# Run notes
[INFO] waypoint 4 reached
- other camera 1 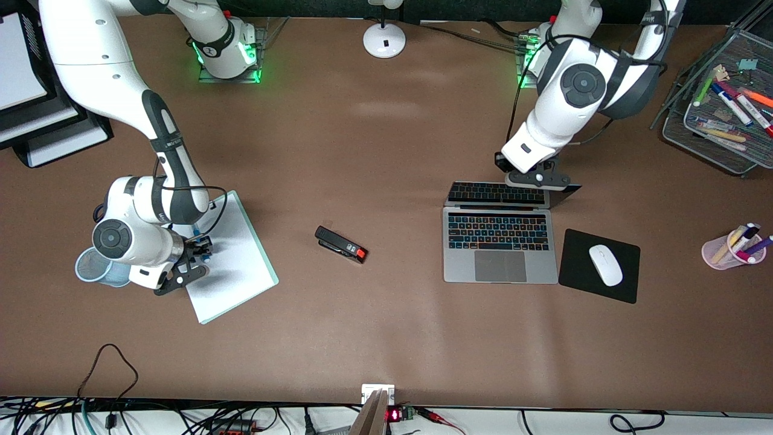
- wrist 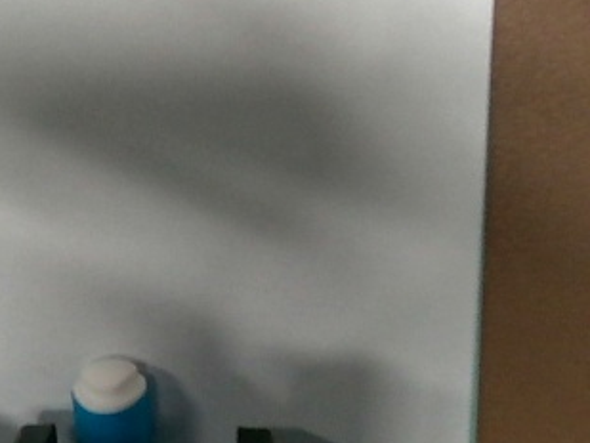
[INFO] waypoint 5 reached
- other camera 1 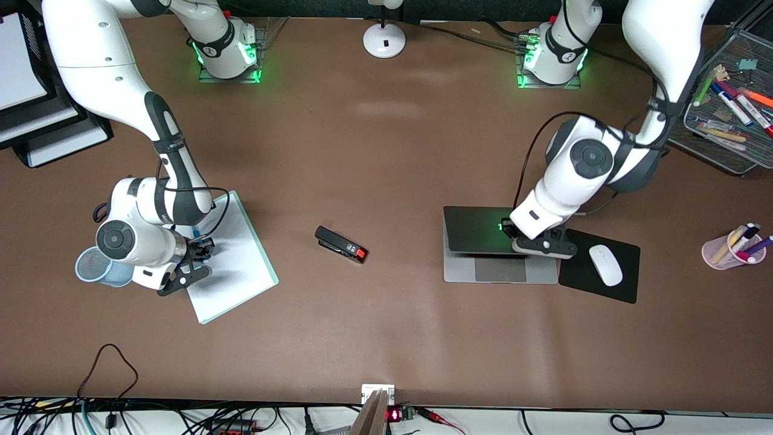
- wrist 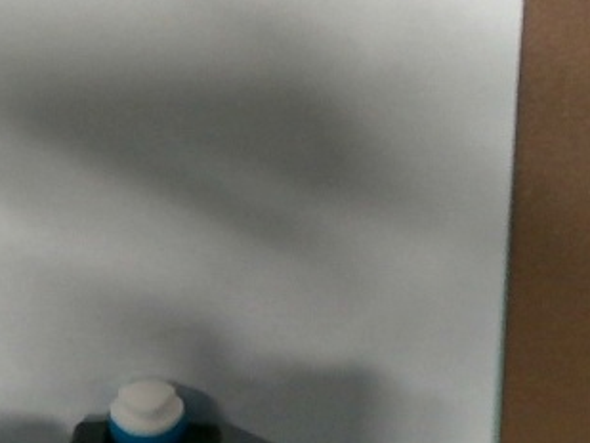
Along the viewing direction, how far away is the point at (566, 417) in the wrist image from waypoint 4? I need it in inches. 6.8
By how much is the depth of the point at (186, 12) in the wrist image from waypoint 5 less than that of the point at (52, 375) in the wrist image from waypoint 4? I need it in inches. 0.8
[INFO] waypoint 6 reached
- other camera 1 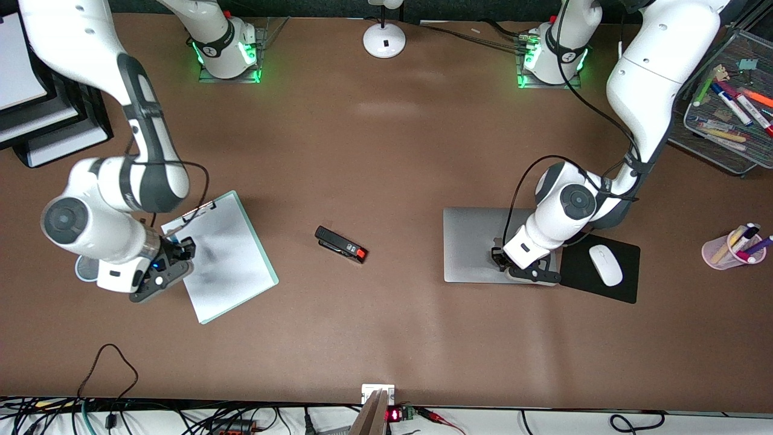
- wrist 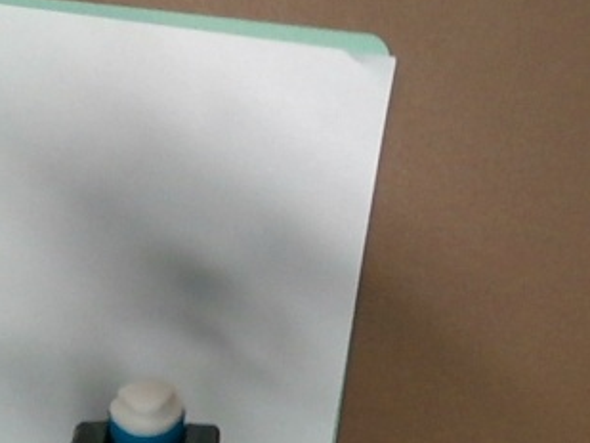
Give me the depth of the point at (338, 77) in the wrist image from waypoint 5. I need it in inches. 5.6
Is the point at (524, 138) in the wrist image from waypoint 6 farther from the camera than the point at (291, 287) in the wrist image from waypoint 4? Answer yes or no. Yes.
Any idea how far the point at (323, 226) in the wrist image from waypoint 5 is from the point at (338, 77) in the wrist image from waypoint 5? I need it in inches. 1.2
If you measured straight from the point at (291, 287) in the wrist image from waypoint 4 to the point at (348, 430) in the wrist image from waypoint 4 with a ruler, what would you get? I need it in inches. 1.4
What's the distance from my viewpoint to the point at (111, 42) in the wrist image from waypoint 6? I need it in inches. 10.7
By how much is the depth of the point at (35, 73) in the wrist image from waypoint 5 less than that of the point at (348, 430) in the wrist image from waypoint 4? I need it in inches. 1.2
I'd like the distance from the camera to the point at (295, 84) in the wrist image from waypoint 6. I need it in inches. 11.1
